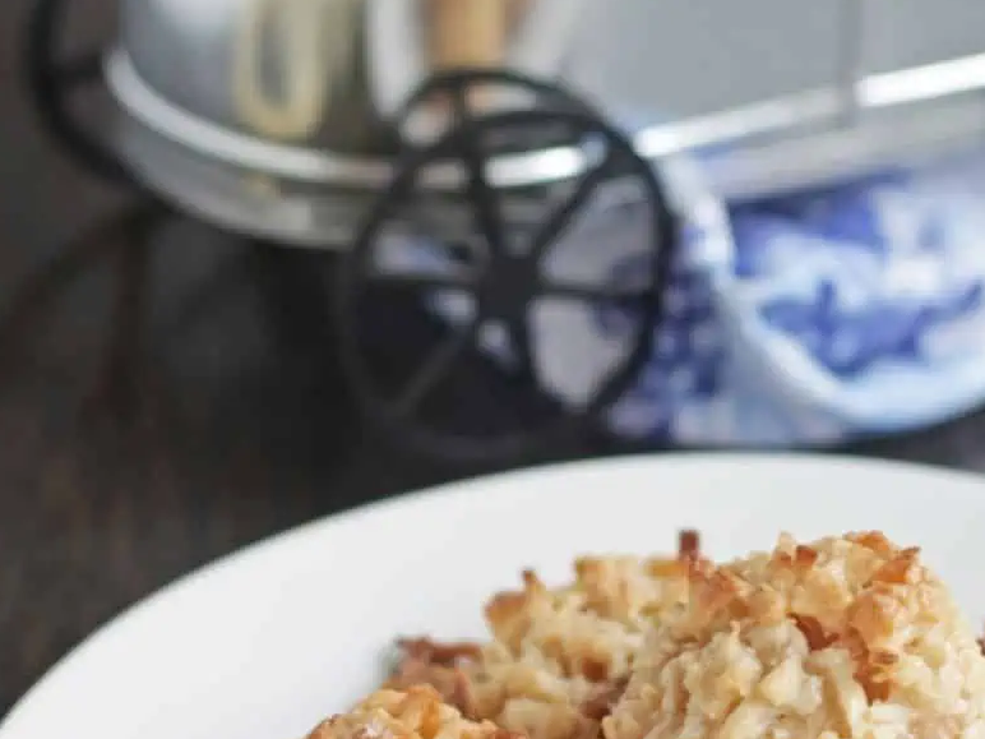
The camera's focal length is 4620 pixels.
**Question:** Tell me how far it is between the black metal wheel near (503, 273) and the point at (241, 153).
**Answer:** 0.053 m

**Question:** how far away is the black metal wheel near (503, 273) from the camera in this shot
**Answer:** 0.728 m

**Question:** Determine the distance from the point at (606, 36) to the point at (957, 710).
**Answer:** 0.213 m

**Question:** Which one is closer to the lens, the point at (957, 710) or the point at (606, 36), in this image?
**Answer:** the point at (957, 710)

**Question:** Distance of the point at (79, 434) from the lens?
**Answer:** 0.747 m

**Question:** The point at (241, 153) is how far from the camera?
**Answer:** 0.749 m

